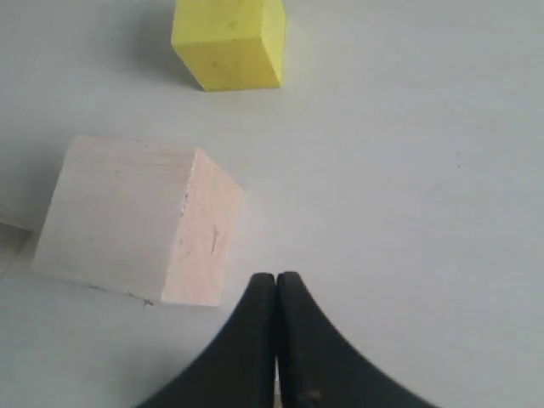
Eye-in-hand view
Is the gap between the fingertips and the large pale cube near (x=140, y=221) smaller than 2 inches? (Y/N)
N
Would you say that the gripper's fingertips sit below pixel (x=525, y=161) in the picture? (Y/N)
Y.
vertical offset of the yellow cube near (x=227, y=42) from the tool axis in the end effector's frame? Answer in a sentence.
Moving 2.6 inches up aligns it.
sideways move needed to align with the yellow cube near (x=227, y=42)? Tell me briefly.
About 1.1 inches left.
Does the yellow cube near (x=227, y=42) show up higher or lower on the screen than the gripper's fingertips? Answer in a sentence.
The yellow cube near (x=227, y=42) is higher in the image.
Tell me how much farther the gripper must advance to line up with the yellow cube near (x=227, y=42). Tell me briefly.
Something like 7.0 inches.
